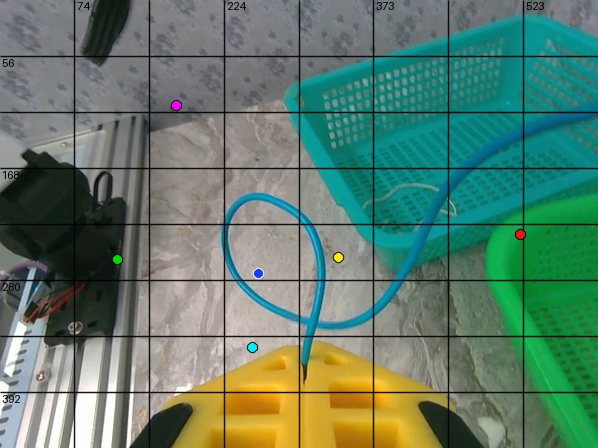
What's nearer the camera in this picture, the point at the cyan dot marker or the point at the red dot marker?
the point at the red dot marker
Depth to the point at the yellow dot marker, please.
approximately 0.398 m
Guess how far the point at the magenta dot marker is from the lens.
approximately 0.644 m
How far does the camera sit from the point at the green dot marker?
approximately 0.432 m
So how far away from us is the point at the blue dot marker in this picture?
approximately 0.399 m
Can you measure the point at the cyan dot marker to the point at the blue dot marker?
approximately 0.082 m
